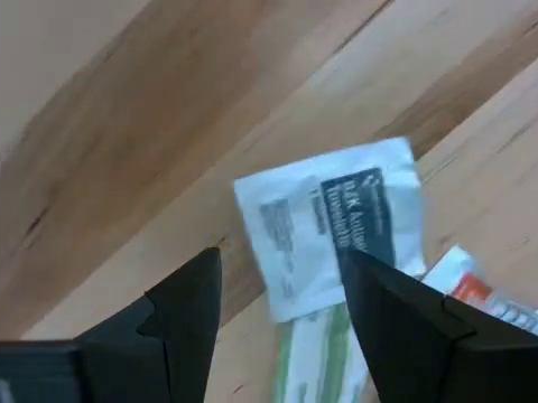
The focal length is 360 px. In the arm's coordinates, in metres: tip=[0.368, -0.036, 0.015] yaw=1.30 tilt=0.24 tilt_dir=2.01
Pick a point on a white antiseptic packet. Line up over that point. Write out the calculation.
White antiseptic packet: pixel (333, 203)
Where the gripper would land: (280, 258)
Gap right in the picture ≈ 0.017 m
Gap up in the picture ≈ 0.017 m
Picture right, in the arm's axes = (cos(yaw), sin(yaw)) = (cos(1.30), sin(1.30)) = (0.267, 0.964)
Picture up, in the arm's axes = (-sin(yaw), cos(yaw)) = (-0.964, 0.267)
Move = gap right × picture right + gap up × picture up = 0.017 × (0.267, 0.964) + 0.017 × (-0.964, 0.267) = (-0.012, 0.021) m
New position = tip + move = (0.368, -0.036) + (-0.012, 0.021) = (0.356, -0.015) m
Length of the move = √((-0.012)² + 0.021²) = 0.024 m
Already lined up (within 0.02 m)? 0.024 ≥ 0.02, so no
